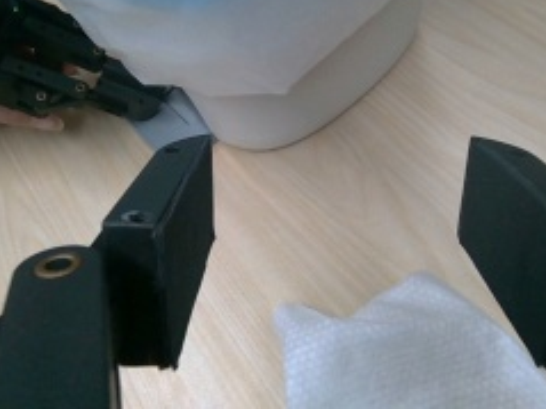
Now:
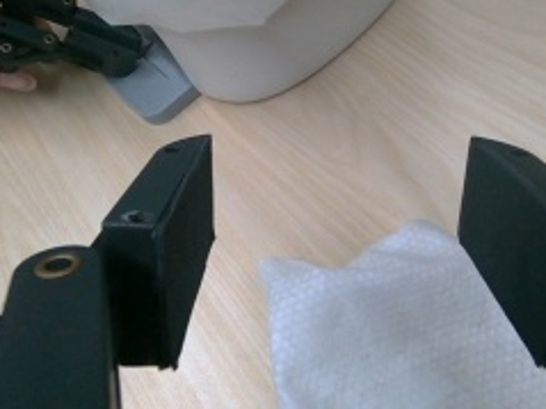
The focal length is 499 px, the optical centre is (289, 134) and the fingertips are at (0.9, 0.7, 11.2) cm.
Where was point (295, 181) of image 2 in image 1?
[307, 229]
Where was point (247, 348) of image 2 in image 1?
[260, 388]
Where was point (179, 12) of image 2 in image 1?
[209, 80]
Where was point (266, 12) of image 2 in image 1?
[288, 83]
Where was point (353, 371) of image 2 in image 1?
out of view
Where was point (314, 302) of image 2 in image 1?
[325, 351]
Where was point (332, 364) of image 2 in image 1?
[341, 408]
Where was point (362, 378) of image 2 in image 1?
out of view
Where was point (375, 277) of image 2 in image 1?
[382, 329]
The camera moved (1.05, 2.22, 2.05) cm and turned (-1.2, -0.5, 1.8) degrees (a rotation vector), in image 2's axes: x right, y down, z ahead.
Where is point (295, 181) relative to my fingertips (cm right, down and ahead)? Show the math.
Same point in image 1: (307, 229)
Lens distortion: small
With the camera's turn undone = (307, 229) rotated by (1.2, 0.5, -1.8) degrees = (314, 218)
Shift in y = 218 - 181 = 37 px
Pixels from centre = 218 - 134 = 84 px
Depth = (focal length * move down - pixels from centre * move ahead) / shift = (499 * 2.22 - 84 * 2.05) / 37 = (1107.78 - 172.2) / 37 = 935.58 / 37 = 25.3 cm
Right of the camera = (x - centre x) * depth / focal length = (295 - 289) * 25.3 / 499 = 0.3 cm
Down from the camera = (y - centre y) * depth / focal length = (181 - 134) * 25.3 / 499 = 2.4 cm
Offset = (right, down, depth) - fingertips = (0.3, 2.4, 25.3) - (0.9, 0.7, 11.2) = (-0.6, 1.7, 14.1) cm
Would the fingertips close on that exact spot? no
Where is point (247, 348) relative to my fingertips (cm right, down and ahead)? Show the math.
Same point in image 1: (260, 388)
Lens distortion: small
With the camera's turn undone = (260, 388) rotated by (1.2, 0.5, -1.8) degrees = (272, 376)
Shift in y = 376 - 348 = 28 px
Pixels from centre = 376 - 134 = 242 px
Depth = (focal length * move down - pixels from centre * move ahead) / shift = (499 * 2.22 - 242 * 2.05) / 28 = (1107.78 - 496.1) / 28 = 611.68 / 28 = 21.8 cm
Right of the camera = (x - centre x) * depth / focal length = (247 - 289) * 21.8 / 499 = -1.8 cm
Down from the camera = (y - centre y) * depth / focal length = (348 - 134) * 21.8 / 499 = 9.3 cm
Offset = (right, down, depth) - fingertips = (-1.8, 9.3, 21.8) - (0.9, 0.7, 11.2) = (-2.7, 8.6, 10.6) cm
Would the fingertips close on that exact spot? no
